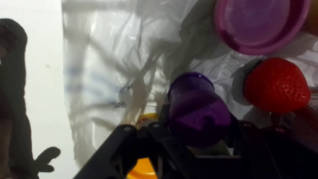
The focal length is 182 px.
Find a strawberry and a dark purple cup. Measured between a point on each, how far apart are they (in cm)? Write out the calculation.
Strawberry: pixel (277, 85), depth ~ 13.6 cm
Dark purple cup: pixel (198, 107), depth ~ 12.8 cm
Offset in the image plane ~ 6.2 cm
Depth offset = 13.6 - 12.8 = 0.8 cm
Distance = sqrt(offset in the image plane**2 + depth offset**2) = sqrt(6.2**2 + 0.8**2) = 6.3 cm
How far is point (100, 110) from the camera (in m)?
0.140
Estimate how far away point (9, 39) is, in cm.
15.8
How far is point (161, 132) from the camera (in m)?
0.117
